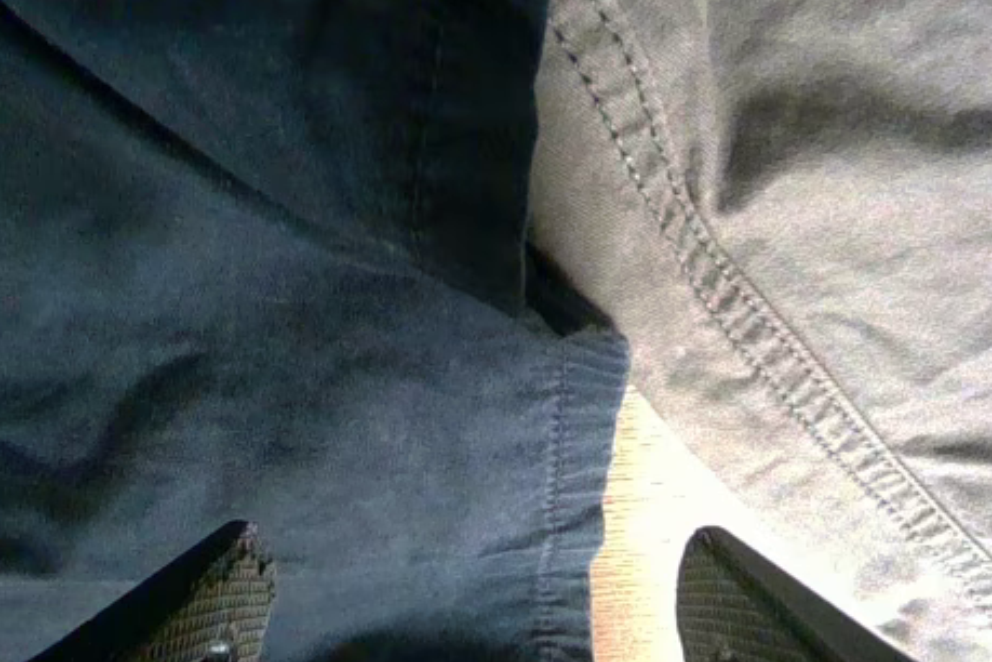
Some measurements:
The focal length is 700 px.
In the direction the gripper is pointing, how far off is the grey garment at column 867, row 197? 35 millimeters.
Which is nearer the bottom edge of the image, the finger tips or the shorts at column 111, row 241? The finger tips.
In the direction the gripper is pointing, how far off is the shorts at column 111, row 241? 52 millimeters.
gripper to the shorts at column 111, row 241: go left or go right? Left.
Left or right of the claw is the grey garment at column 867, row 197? Right.
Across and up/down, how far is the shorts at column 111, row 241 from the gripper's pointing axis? Left 68 millimeters / up 27 millimeters.
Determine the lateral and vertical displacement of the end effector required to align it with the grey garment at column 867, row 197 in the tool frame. Right 62 millimeters / up 40 millimeters.
